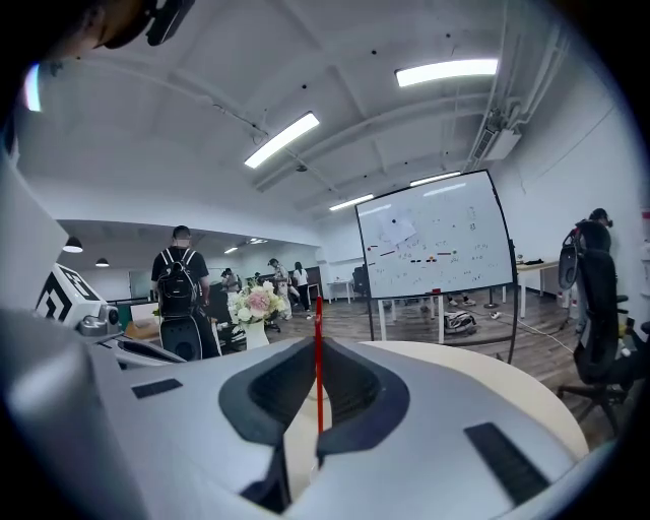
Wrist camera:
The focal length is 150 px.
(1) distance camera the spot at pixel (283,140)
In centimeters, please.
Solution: 156.2 centimeters
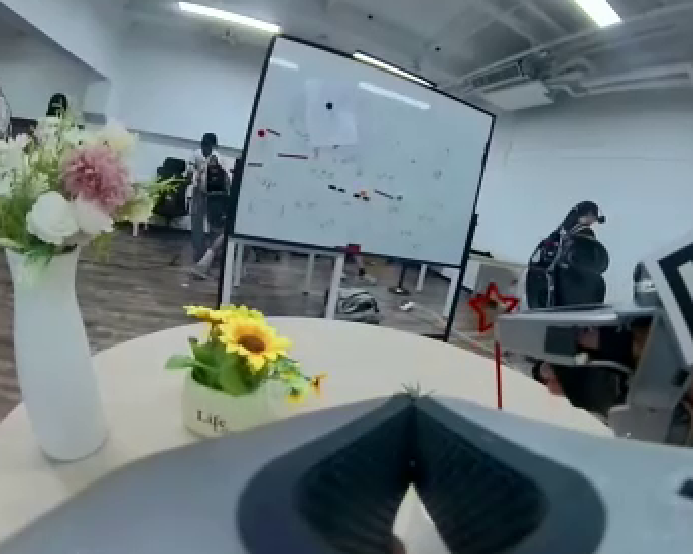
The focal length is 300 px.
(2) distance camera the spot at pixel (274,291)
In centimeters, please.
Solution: 312.4 centimeters
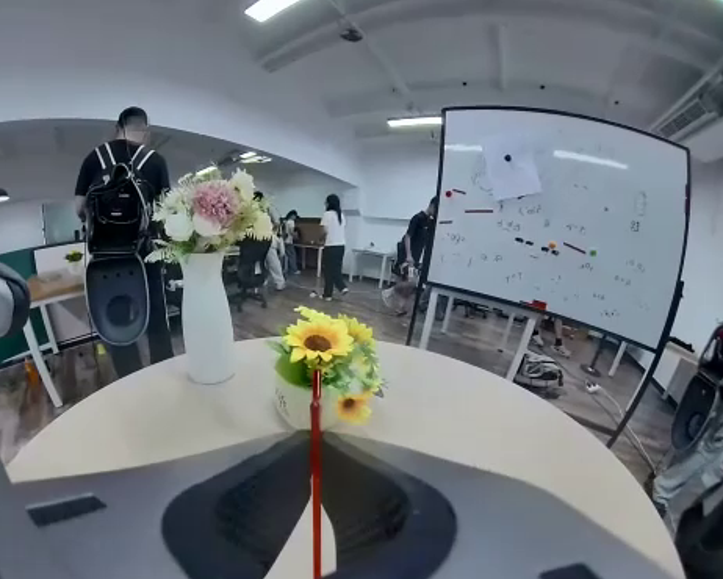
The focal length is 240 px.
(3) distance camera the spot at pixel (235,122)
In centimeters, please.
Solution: 228.9 centimeters
